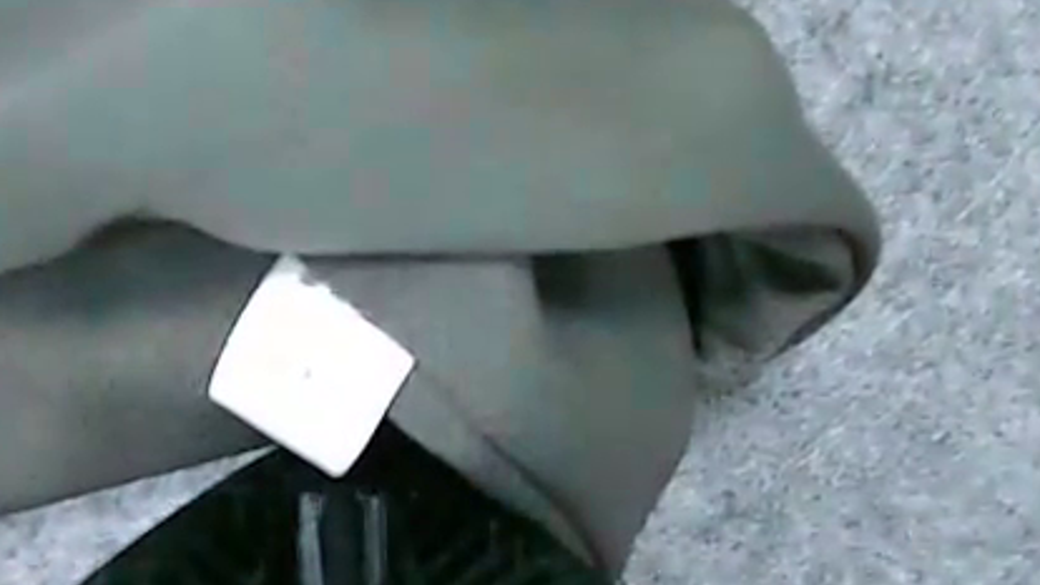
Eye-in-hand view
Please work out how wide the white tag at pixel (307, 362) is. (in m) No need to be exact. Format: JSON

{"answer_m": 0.02}

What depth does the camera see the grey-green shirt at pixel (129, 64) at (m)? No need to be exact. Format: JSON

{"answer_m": 0.12}

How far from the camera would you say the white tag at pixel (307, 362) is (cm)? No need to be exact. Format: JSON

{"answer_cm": 14}

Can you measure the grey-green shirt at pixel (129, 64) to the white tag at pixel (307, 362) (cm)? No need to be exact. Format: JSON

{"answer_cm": 4}

